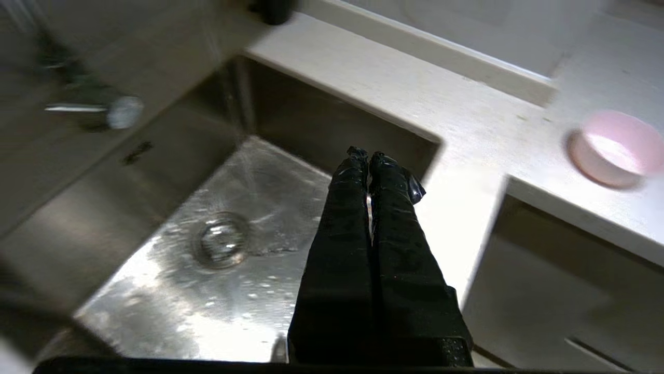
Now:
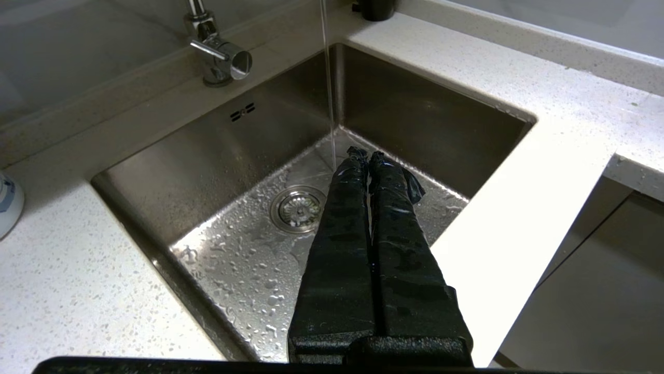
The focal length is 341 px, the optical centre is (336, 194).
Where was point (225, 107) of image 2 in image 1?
[114, 155]
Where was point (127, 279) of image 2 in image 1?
out of view
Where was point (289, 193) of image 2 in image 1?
[208, 222]
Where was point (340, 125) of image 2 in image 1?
[253, 137]
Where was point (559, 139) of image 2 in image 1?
[463, 165]
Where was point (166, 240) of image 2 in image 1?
[68, 307]
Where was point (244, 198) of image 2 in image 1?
[157, 237]
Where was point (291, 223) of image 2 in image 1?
[215, 257]
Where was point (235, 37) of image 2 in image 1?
[110, 61]
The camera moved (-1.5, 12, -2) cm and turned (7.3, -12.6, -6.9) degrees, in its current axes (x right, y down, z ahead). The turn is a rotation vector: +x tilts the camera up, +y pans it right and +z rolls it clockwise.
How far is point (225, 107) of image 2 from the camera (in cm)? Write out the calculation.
Same point in image 1: (114, 155)
Lens distortion: small
Without the rotation = (114, 155) rotated by (-7.3, 12.6, 6.9) degrees = (213, 181)
Parallax in y = 181 − 107 = 74 px
Pixels from centre = 181 − 194 = -13 px
Depth = (focal length × move down − pixels from centre × move ahead) ÷ parallax = (341 × 12 − (-13) × (-2)) ÷ 74 = (4092 − 26) ÷ 74 = 4066 ÷ 74 = 54.9 cm
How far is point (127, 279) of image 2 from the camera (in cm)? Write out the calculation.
Same point in image 1: out of view, so can't triangulate
Depth ≈ 34.7 cm
